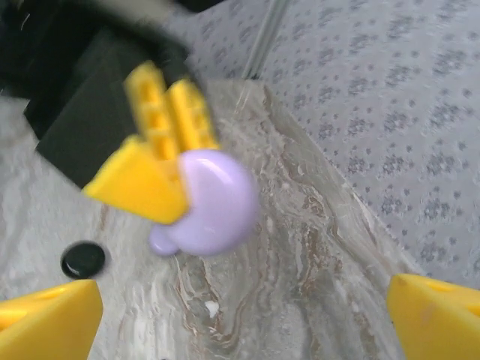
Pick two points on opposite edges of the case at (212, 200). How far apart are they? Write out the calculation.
True span ≈ 4.7 cm
Edges: (192, 253), (230, 157)
Span in the image = √((230 − 192)² + (253 − 157)²) = 103 px
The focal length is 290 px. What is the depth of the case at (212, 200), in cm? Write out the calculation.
Depth = focal length × true span / span in the image = 290 × 4.7 / 103 = 13.2 cm
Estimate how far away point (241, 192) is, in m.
0.123
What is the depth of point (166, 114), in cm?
12.5
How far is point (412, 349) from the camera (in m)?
0.082
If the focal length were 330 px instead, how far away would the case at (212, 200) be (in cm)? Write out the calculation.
Depth = focal length × true span / span in the image = 330 × 4.7 / 103 = 15.1 cm
